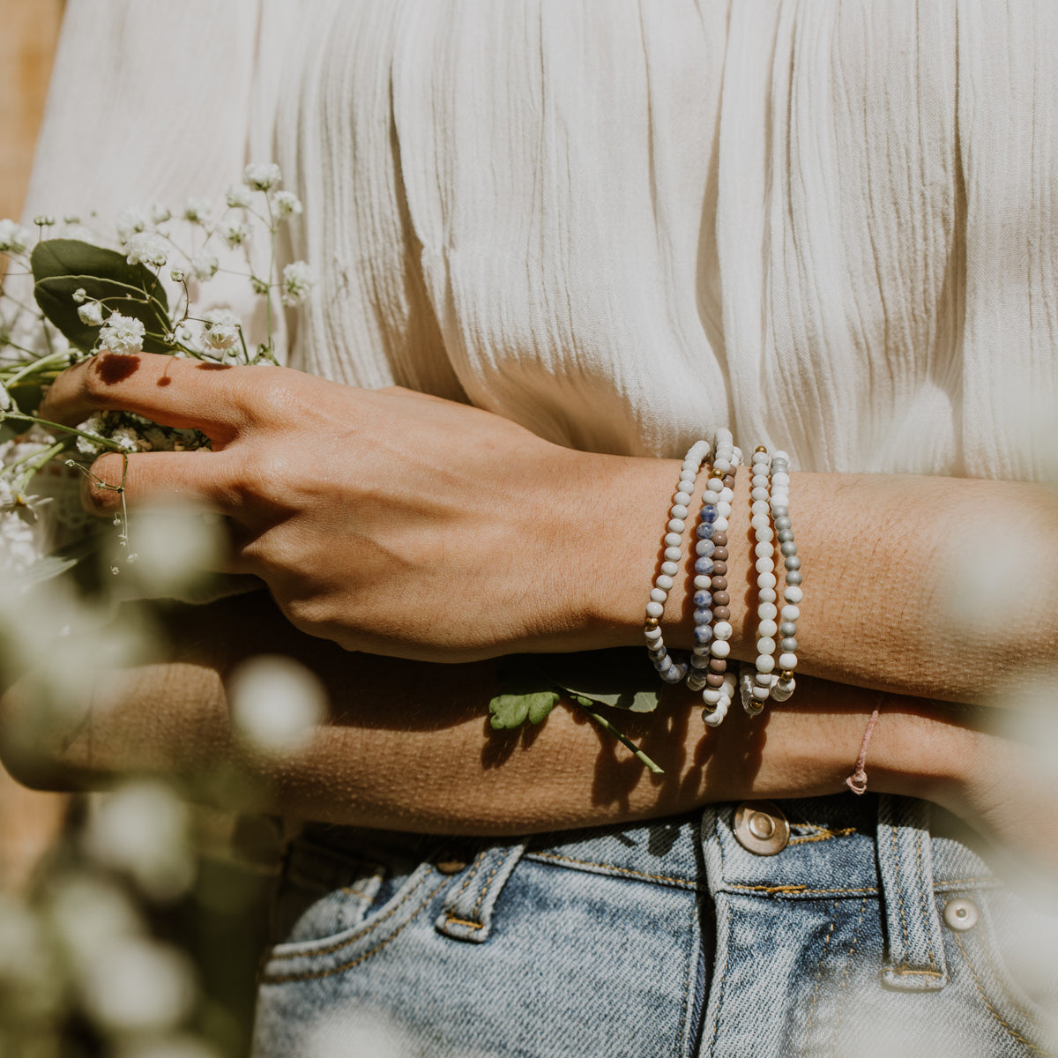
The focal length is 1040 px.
How long is the blue speckled beaded bracelet at (x=714, y=587) in actual size? Roughly is fine. Say it as you would aloud.
Answer:
Seven centimetres.
What distance is the pink string bracelet at (x=860, y=760) from the camera at? Roughly is fine. Say it as you would aloud.
Answer:
Twenty-six centimetres.
Tell me the distance between the blue speckled beaded bracelet at (x=714, y=587) and the jeans belt loop at (x=909, y=897). Roughly is fine. Say it as you would aloud.
Answer:
Nine centimetres.
